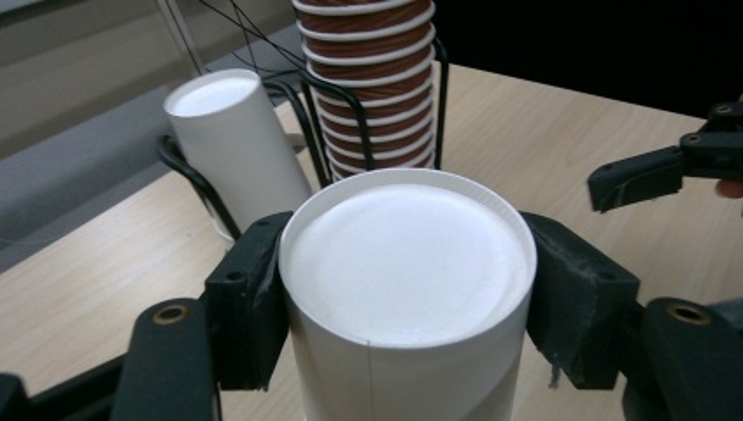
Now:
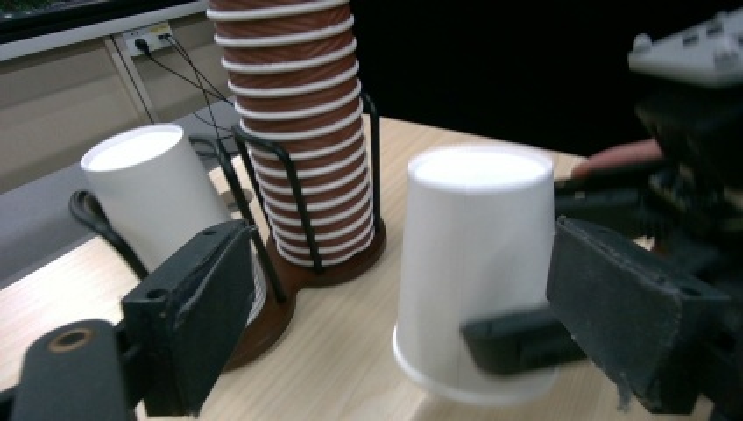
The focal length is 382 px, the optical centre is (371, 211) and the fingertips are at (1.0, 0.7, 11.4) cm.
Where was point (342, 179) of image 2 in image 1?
[408, 130]
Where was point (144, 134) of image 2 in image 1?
[220, 80]
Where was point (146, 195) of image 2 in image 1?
[227, 141]
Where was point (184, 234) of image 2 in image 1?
[261, 181]
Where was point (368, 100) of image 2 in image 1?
[440, 45]
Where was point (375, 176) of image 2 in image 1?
[439, 125]
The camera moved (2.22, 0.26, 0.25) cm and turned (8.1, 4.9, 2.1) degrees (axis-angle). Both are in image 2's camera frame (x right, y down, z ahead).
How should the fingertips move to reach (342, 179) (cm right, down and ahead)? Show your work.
Same point in image 1: (408, 130)
Lens distortion: small
Corrected for the turn = (408, 130) rotated by (-8.1, -4.9, -2.1) degrees = (373, 185)
Shift in x = 373 - 342 = 31 px
Pixels from centre = 373 - 371 = 2 px
Depth = (focal length * move right - pixels from centre * move ahead) / shift = (382 * 2.22 - 2 * 0.25) / 31 = (848.04 - 0.5) / 31 = 847.54 / 31 = 27.3 cm
Right of the camera = (x - centre x) * depth / focal length = (342 - 371) * 27.3 / 382 = -2.1 cm
Down from the camera = (y - centre y) * depth / focal length = (179 - 211) * 27.3 / 382 = -2.3 cm
From the fingertips = (right, down, depth) - fingertips = (-2.1, -2.3, 27.3) - (1.0, 0.7, 11.4) = (-3.1, -3.0, 15.9) cm
Would closing now pinch that exact spot? no
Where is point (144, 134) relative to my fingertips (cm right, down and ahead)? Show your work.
Same point in image 1: (220, 80)
Lens distortion: small
Corrected for the turn = (220, 80) rotated by (-8.1, -4.9, -2.1) degrees = (183, 140)
Shift in x = 183 - 144 = 39 px
Pixels from centre = 183 - 371 = -188 px
Depth = (focal length * move right - pixels from centre * move ahead) / shift = (382 * 2.22 - (-188) * 0.25) / 39 = (848.04 - (-47)) / 39 = 895.04 / 39 = 22.9 cm
Right of the camera = (x - centre x) * depth / focal length = (144 - 371) * 22.9 / 382 = -13.6 cm
Down from the camera = (y - centre y) * depth / focal length = (134 - 211) * 22.9 / 382 = -4.6 cm
From the fingertips = (right, down, depth) - fingertips = (-13.6, -4.6, 22.9) - (1.0, 0.7, 11.4) = (-14.6, -5.3, 11.5) cm
Would closing now pinch that exact spot? no
